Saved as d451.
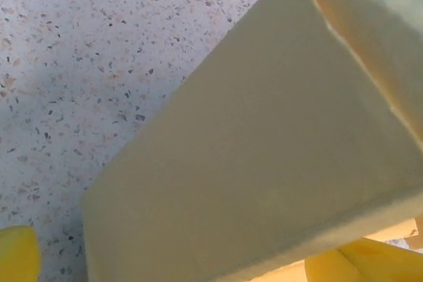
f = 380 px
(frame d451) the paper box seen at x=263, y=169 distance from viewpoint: 7 cm.
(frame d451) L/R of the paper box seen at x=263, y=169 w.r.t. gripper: Right.
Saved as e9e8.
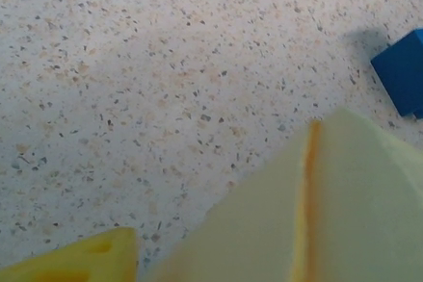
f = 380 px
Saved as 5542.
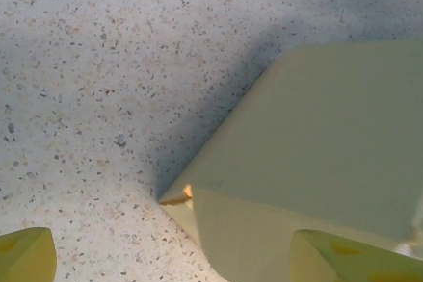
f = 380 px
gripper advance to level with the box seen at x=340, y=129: 10 cm.
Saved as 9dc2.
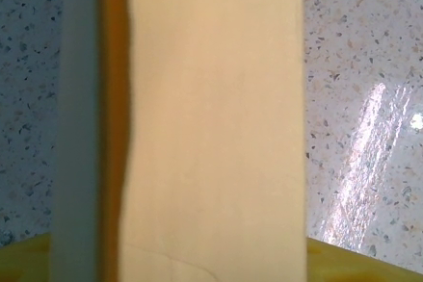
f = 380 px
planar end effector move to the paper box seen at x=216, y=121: Right by 1 cm / up by 5 cm.
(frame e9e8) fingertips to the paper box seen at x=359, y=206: 5 cm.
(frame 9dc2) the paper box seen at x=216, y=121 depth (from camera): 6 cm.
